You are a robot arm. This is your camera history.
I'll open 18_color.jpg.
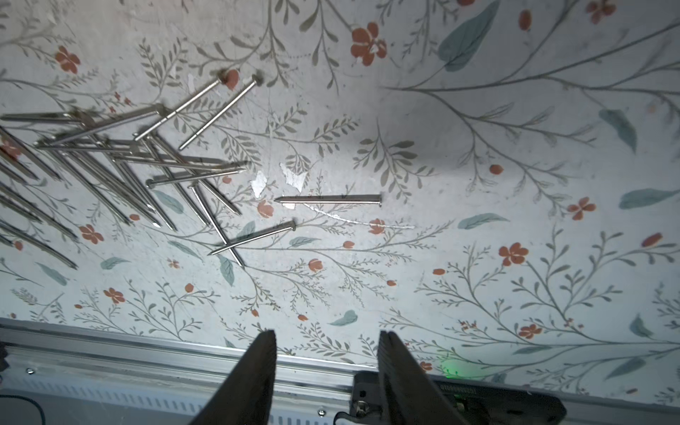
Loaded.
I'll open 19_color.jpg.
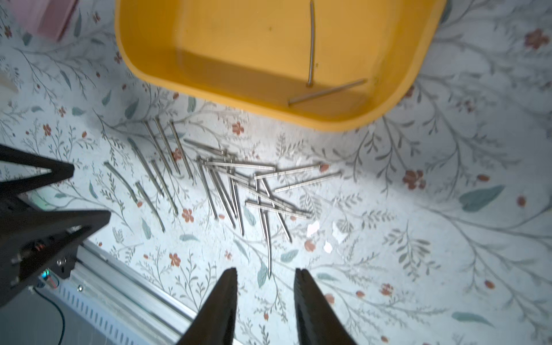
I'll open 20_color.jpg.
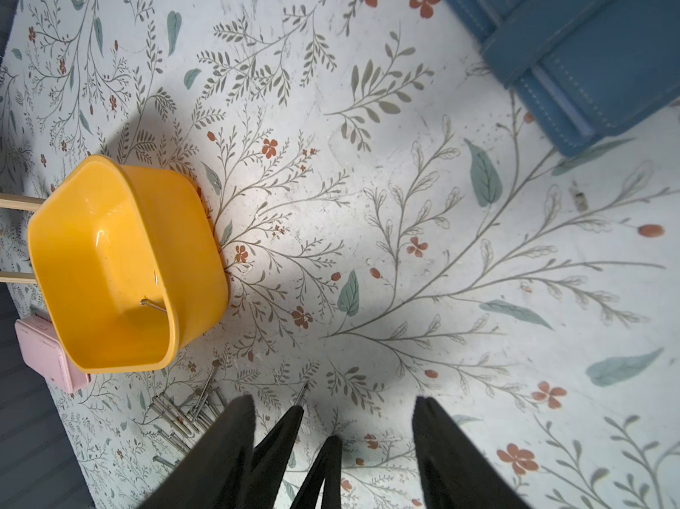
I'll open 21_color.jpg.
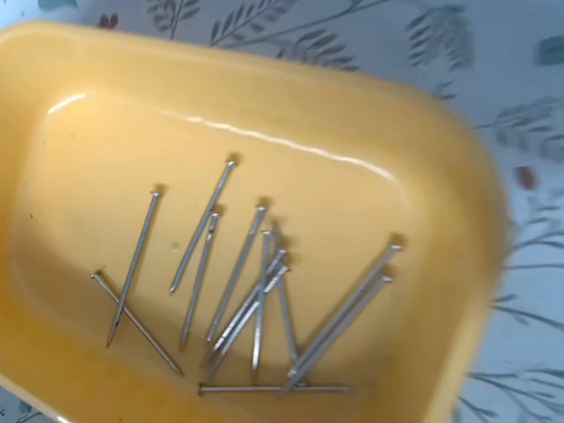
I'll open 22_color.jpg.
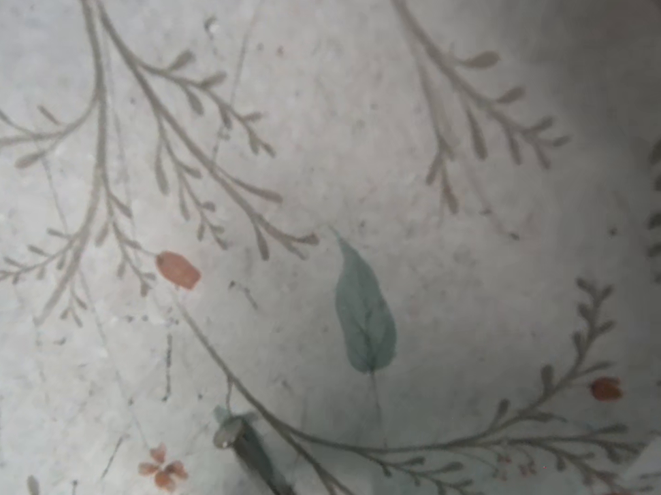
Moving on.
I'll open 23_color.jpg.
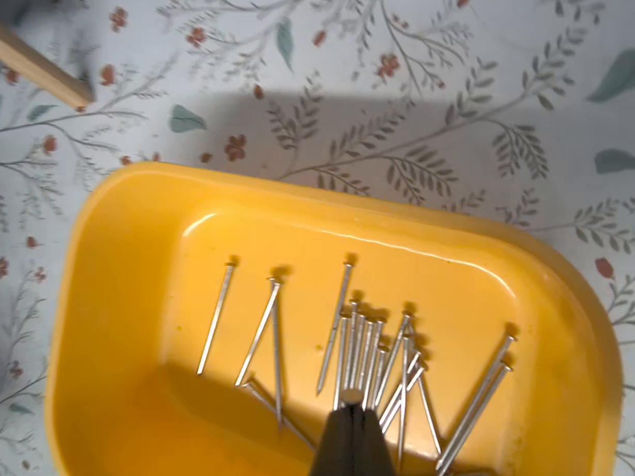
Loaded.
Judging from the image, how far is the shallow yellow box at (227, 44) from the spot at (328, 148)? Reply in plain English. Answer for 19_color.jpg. About 15.3 centimeters.
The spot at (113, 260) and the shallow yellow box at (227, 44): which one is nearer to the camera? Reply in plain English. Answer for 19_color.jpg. The shallow yellow box at (227, 44), by the look of it.
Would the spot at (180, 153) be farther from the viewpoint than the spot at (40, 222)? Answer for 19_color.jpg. Yes.
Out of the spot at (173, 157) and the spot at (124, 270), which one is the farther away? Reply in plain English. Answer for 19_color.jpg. The spot at (124, 270) is deeper.
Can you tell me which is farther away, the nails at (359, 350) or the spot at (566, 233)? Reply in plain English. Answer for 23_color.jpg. The nails at (359, 350) is more distant.
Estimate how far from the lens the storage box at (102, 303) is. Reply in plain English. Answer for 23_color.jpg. 21.2 centimeters, roughly.
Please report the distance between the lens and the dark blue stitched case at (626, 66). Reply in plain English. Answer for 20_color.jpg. 11.0 centimeters from the camera.
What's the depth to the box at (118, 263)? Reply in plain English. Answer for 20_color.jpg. It's about 35.3 centimeters away.
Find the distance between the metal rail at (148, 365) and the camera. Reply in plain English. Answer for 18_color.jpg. It's roughly 26.7 centimeters from the lens.
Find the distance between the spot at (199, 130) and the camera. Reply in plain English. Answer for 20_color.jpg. Estimated at 24.9 centimeters.
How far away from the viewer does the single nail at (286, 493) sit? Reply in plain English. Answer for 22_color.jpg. Roughly 10.1 centimeters.
